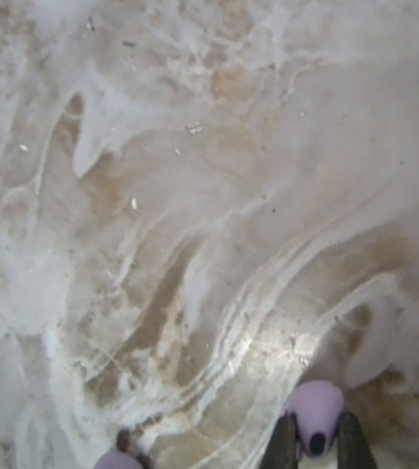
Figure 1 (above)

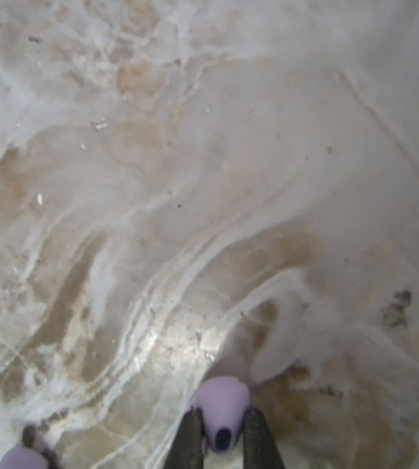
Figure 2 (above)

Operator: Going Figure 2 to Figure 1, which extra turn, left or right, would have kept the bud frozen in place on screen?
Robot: Right.
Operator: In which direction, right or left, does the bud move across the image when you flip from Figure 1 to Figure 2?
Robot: Left.
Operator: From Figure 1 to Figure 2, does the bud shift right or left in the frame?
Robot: Left.
